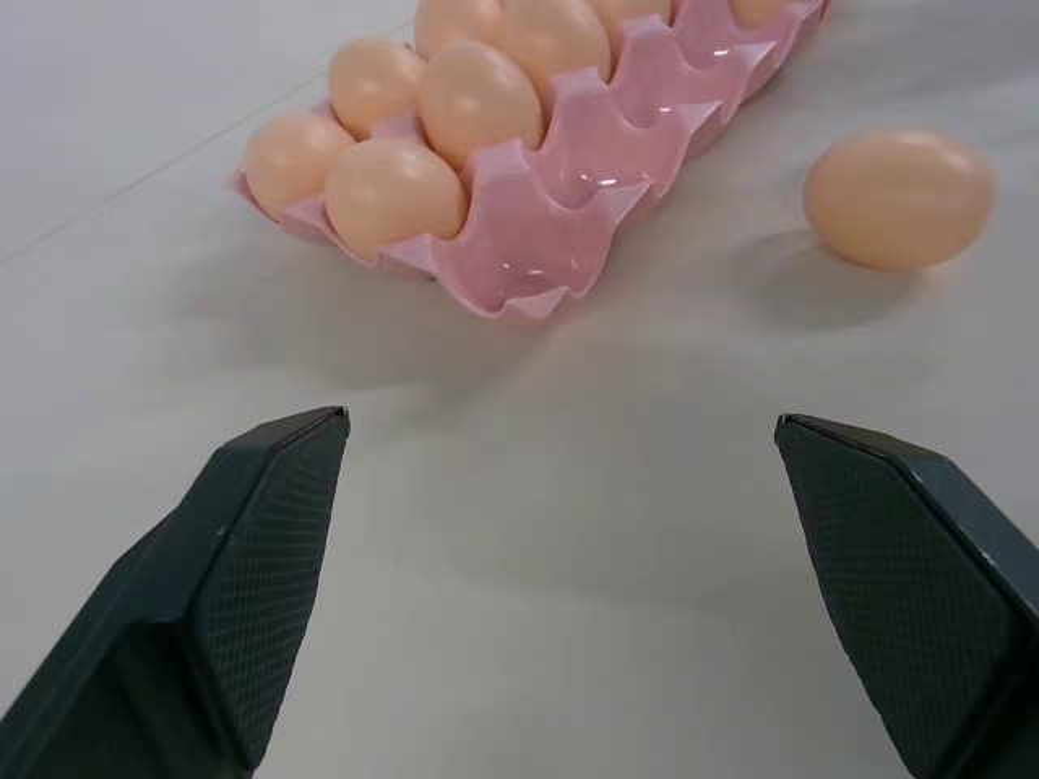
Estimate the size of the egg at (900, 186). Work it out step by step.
Real size ≈ 3.5 cm
Endpoints: (900, 132), (900, 268)
Size in pixels = 268 - 132 = 136 px
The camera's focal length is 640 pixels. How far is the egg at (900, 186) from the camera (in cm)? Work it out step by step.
Depth = focal length · real size / size in pixels = 640 · 3.5 / 136 = 16.5 cm
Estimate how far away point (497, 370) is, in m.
0.197
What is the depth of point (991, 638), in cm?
5.9
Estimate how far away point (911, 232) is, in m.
0.164
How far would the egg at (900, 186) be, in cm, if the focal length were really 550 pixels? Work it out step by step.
Depth = focal length · real size / size in pixels = 550 · 3.5 / 136 = 14.2 cm
